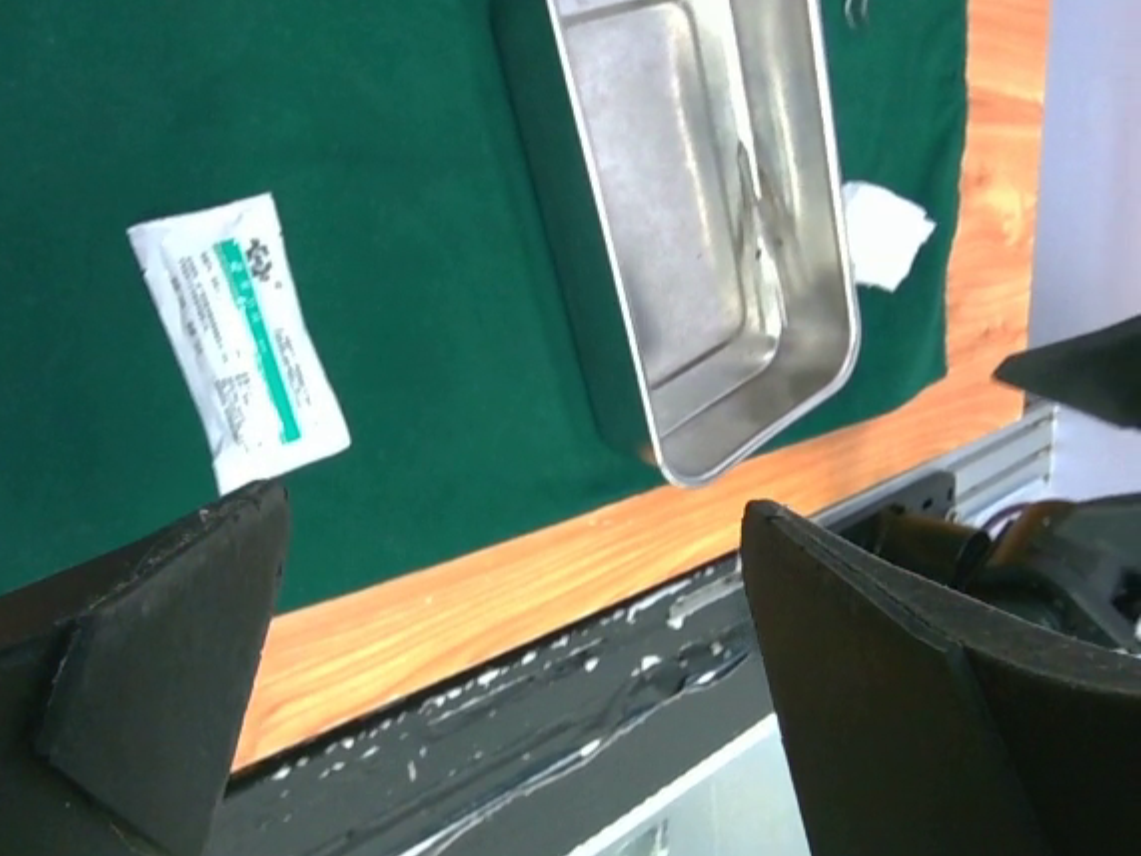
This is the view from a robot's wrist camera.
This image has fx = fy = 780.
1. For a 3.2cm opening, is the small white packet at (214,267) narrow enough? Reply YES or NO.
NO.
2. At what distance from the camera does the tray appear? Use a full sentence.
The picture puts the tray at a depth of 36.7cm.
3. What does the small white packet at (214,267) measure lengthwise? Use a full sentence.
The overall length of the small white packet at (214,267) works out to 9.1cm.
